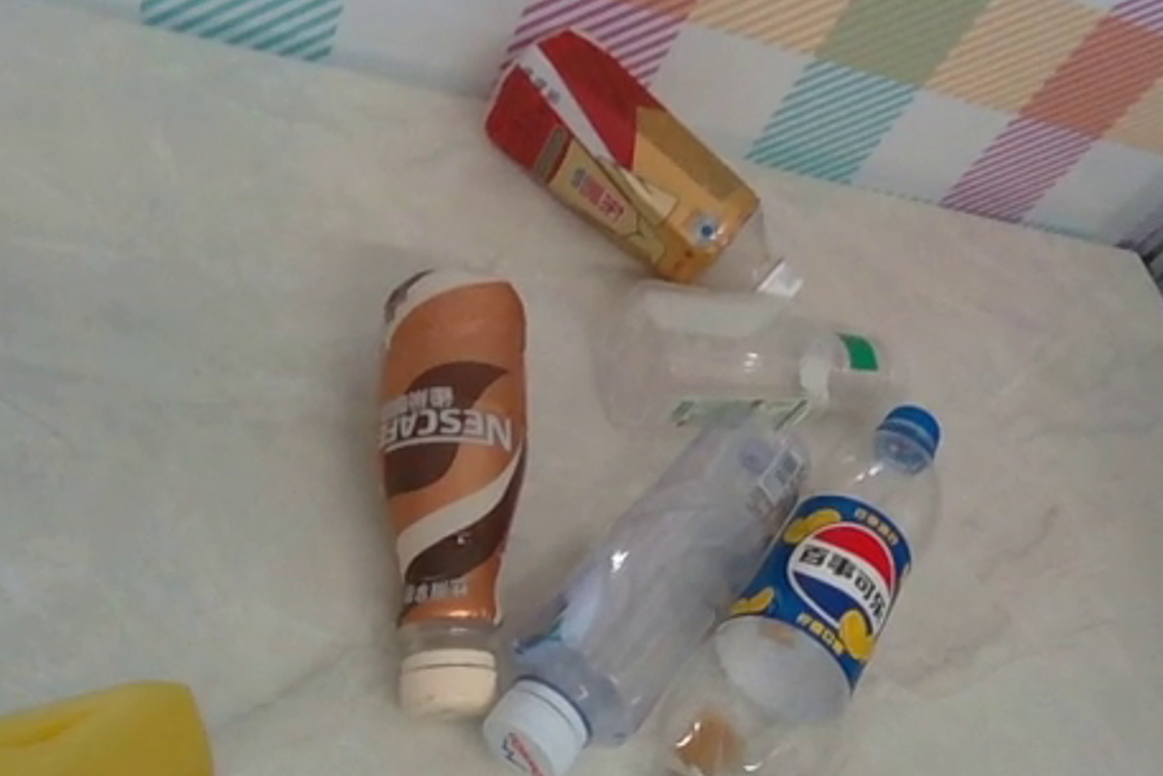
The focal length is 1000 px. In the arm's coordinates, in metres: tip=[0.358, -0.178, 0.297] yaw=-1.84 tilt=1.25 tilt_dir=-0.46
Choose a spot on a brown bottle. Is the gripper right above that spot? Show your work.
Brown bottle: pixel (451, 479)
Spot straight below the gripper: below the picture
Offset right in the picture ≈ 0.017 m
Offset up in the picture ≈ 0.171 m
Picture right, in the arm's axes = (cos(yaw), sin(yaw)) = (cos(-1.84), sin(-1.84)) = (-0.266, -0.964)
Picture up, in the arm's axes = (-sin(yaw), cos(yaw)) = (0.964, -0.266)
Move = offset right × picture right + offset up × picture up = 0.017 × (-0.266, -0.964) + 0.171 × (0.964, -0.266) = (0.160, -0.062) m
Target = tip + move = (0.358, -0.178) + (0.160, -0.062) = (0.518, -0.240) m
Length of the move = √(0.160² + (-0.062)²) = 0.172 m
Lined up (within 0.02 m)? 0.172 ≥ 0.02, so no
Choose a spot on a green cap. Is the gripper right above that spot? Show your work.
Green cap: pixel (858, 354)
Spot straight below the gripper: below the picture
Offset right in the picture ≈ 0.203 m
Offset up in the picture ≈ 0.304 m
Picture right, in the arm's axes = (cos(yaw), sin(yaw)) = (cos(-1.84), sin(-1.84)) = (-0.266, -0.964)
Picture up, in the arm's axes = (-sin(yaw), cos(yaw)) = (0.964, -0.266)
Move = offset right × picture right + offset up × picture up = 0.203 × (-0.266, -0.964) + 0.304 × (0.964, -0.266) = (0.239, -0.277) m
Target = tip + move = (0.358, -0.178) + (0.239, -0.277) = (0.597, -0.455) m
Length of the move = √(0.239² + (-0.277)²) = 0.366 m
Lined up (within 0.02 m)? 0.366 ≥ 0.02, so no
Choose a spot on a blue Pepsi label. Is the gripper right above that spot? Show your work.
Blue Pepsi label: pixel (830, 583)
Spot straight below the gripper: below the picture
Offset right in the picture ≈ 0.169 m
Offset up in the picture ≈ 0.164 m
Picture right, in the arm's axes = (cos(yaw), sin(yaw)) = (cos(-1.84), sin(-1.84)) = (-0.266, -0.964)
Picture up, in the arm's axes = (-sin(yaw), cos(yaw)) = (0.964, -0.266)
Move = offset right × picture right + offset up × picture up = 0.169 × (-0.266, -0.964) + 0.164 × (0.964, -0.266) = (0.113, -0.207) m
Target = tip + move = (0.358, -0.178) + (0.113, -0.207) = (0.471, -0.385) m
Length of the move = √(0.113² + (-0.207)²) = 0.236 m
Lined up (within 0.02 m)? 0.236 ≥ 0.02, so no
